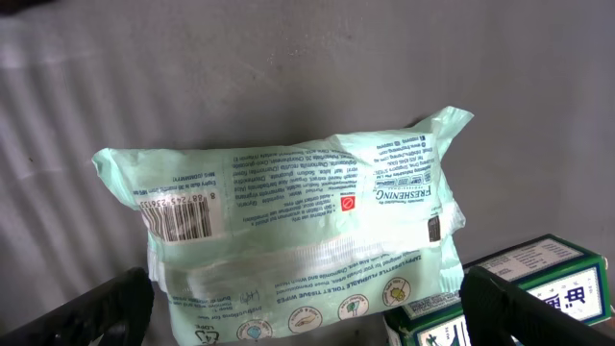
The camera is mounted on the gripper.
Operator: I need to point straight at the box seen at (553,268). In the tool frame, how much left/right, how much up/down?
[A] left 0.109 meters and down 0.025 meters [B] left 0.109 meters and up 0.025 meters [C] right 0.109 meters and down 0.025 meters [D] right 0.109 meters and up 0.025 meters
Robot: C
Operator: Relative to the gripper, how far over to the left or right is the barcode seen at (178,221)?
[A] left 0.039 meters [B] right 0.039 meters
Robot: A
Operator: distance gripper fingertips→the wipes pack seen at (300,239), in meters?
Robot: 0.015 meters.
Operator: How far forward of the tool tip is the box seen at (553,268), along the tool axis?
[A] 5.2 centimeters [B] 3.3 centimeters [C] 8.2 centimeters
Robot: B
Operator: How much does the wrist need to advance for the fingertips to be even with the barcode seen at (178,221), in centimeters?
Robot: 0.8 centimeters.
